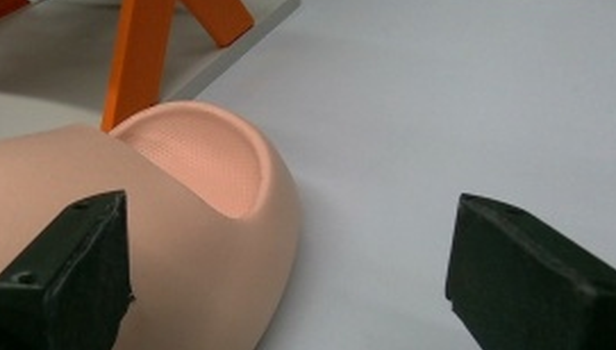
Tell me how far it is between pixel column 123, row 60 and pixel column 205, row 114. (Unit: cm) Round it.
roughly 6 cm
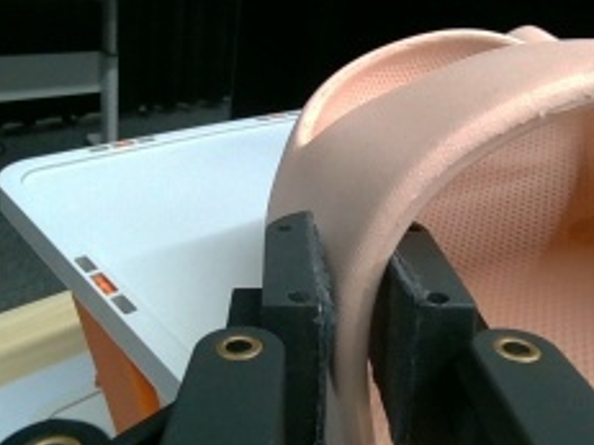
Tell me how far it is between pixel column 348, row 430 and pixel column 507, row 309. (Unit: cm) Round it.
roughly 12 cm
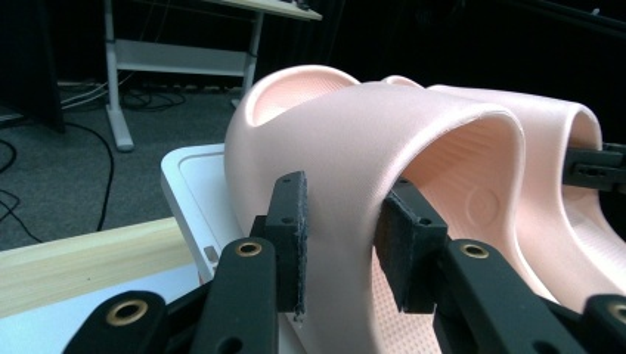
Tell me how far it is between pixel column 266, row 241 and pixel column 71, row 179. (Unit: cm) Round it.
roughly 154 cm
